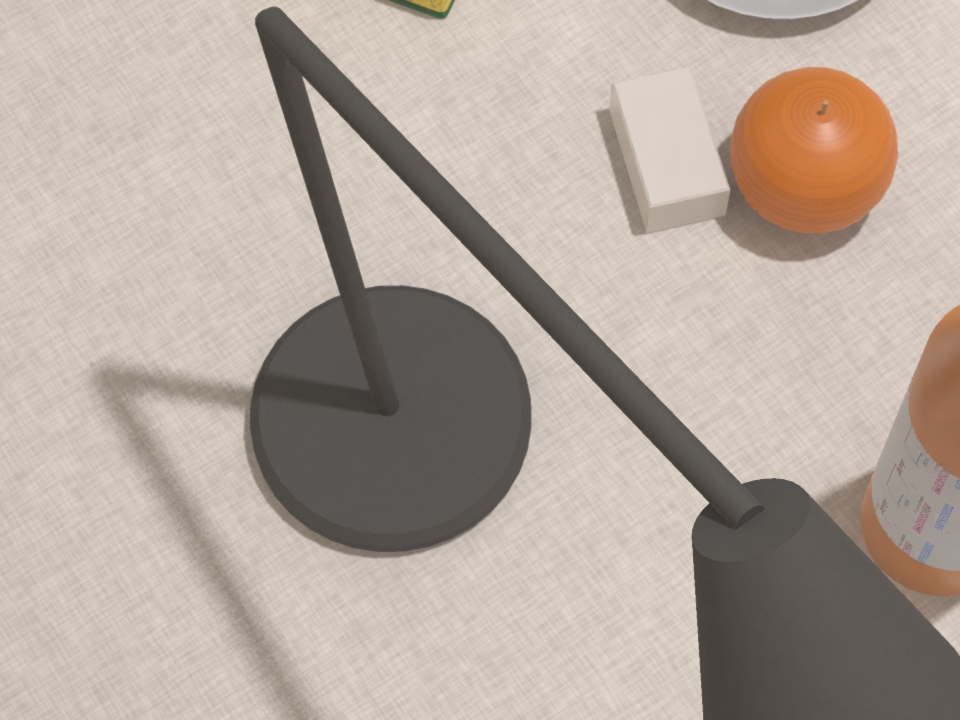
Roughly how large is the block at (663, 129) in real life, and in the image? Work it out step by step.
Actual size ≈ 8.0 cm
Endpoints: (647, 75), (691, 222)
Apparent size = √((691 − 647)² + (222 − 75)²) = 153 px
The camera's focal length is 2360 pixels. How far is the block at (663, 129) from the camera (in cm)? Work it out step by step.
Distance = focal length × actual size ÷ apparent size = 2360 × 8.0 ÷ 153 = 123.4 cm
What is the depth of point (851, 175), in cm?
116.0
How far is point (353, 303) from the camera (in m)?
1.08
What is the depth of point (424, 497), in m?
1.15
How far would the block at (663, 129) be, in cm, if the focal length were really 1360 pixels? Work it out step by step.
Distance = focal length × actual size ÷ apparent size = 1360 × 8.0 ÷ 153 = 71.1 cm
